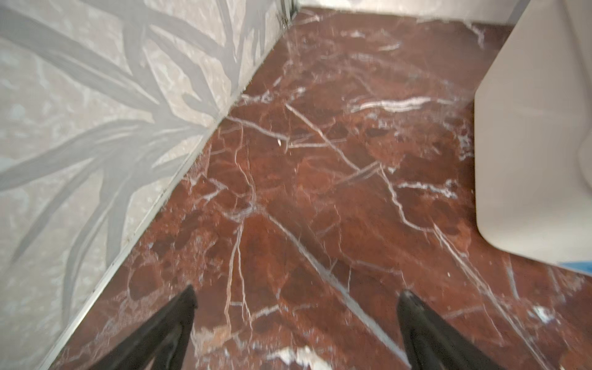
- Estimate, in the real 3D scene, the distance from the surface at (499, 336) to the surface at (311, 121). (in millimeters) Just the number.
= 260
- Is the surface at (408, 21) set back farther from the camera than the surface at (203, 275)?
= Yes.
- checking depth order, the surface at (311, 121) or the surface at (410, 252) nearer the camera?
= surface at (410, 252)
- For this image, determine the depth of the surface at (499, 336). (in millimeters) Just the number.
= 161
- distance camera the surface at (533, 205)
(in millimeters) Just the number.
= 139
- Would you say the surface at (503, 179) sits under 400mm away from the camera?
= Yes.
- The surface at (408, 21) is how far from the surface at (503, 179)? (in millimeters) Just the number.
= 298
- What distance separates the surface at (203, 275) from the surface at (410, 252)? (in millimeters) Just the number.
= 205
